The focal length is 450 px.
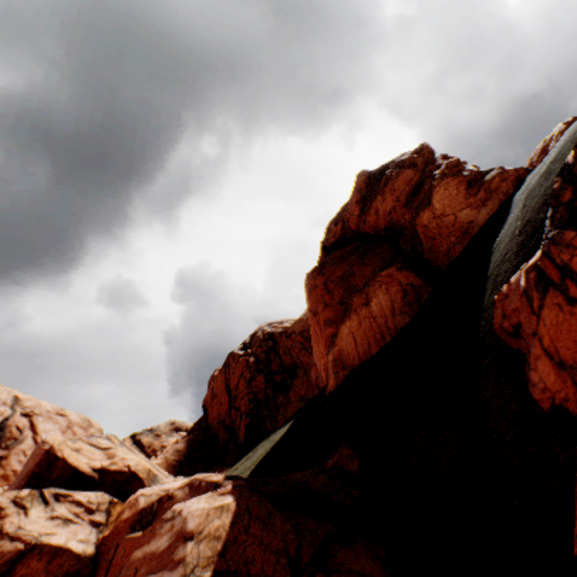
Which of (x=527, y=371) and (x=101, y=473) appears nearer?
(x=527, y=371)

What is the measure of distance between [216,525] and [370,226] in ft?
51.6

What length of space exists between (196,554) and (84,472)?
9893 millimetres

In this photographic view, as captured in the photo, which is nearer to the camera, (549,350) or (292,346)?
(549,350)

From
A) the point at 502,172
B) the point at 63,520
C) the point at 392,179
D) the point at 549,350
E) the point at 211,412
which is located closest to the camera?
the point at 549,350

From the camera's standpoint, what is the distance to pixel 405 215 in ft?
70.8

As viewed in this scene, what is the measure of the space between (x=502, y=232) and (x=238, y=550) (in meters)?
10.5

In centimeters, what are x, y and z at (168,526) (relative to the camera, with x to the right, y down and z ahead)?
(-317, 604, 1198)

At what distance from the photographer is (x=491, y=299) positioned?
37.8 ft

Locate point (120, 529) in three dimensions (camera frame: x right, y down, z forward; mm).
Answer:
(-5270, 7335, 14146)

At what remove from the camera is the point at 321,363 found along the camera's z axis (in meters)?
24.6

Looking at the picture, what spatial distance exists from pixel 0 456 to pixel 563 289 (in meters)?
64.4

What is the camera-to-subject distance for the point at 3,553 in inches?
522

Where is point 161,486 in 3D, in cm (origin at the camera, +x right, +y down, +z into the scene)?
(-444, 667, 1572)

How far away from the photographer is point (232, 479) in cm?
1381

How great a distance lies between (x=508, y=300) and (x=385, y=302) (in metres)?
11.2

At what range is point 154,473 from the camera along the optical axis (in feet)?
66.9

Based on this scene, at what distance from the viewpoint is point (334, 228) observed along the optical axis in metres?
24.8

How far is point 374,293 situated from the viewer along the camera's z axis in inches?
826

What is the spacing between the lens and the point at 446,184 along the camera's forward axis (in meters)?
18.3

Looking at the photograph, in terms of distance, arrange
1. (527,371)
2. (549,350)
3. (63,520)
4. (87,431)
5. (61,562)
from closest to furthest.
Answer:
(549,350)
(527,371)
(61,562)
(63,520)
(87,431)

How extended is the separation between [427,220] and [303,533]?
501 inches

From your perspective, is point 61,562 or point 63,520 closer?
point 61,562
